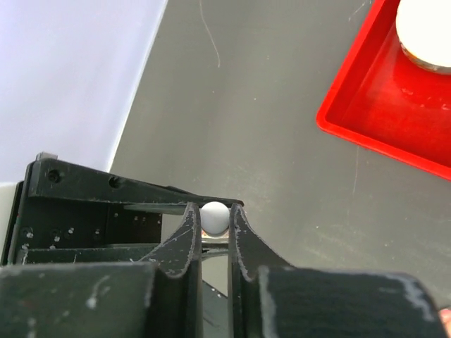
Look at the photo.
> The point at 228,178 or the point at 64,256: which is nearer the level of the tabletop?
the point at 228,178
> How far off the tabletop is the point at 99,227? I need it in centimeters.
approximately 36.4 centimeters
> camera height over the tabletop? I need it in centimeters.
approximately 48.2 centimeters
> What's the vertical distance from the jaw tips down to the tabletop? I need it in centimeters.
approximately 35.4 centimeters
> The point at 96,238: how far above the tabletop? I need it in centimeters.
approximately 36.6 centimeters
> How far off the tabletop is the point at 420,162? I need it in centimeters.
approximately 7.9 centimeters
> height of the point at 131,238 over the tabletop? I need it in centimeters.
approximately 33.9 centimeters
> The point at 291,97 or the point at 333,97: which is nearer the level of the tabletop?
the point at 291,97
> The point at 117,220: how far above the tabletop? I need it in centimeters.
approximately 35.1 centimeters
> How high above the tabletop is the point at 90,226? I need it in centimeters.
approximately 37.0 centimeters
